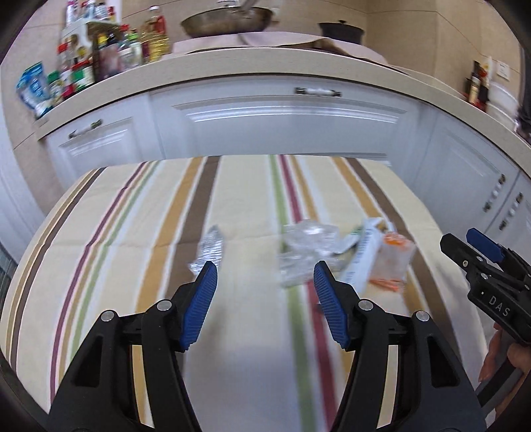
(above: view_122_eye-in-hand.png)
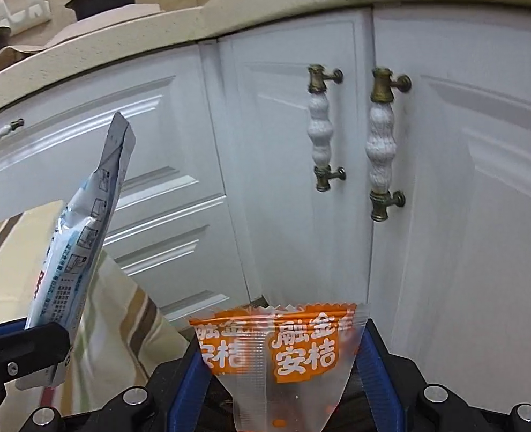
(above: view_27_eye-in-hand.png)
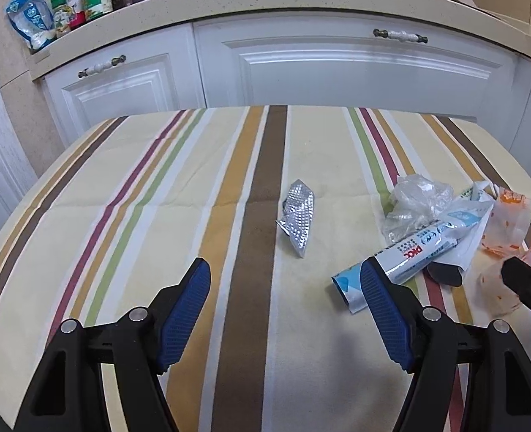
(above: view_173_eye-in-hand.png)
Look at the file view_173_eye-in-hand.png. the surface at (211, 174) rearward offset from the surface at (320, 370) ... 144 mm.
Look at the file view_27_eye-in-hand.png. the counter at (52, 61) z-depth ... 414 mm.
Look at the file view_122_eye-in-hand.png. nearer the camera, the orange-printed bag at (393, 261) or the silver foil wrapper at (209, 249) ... The orange-printed bag.
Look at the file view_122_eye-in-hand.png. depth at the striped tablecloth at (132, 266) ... 206 mm.
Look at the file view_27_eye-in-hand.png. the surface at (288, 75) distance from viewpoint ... 351 mm.
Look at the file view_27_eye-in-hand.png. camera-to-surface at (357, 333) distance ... 99 mm.
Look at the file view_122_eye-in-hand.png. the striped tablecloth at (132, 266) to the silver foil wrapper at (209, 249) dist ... 105 mm.
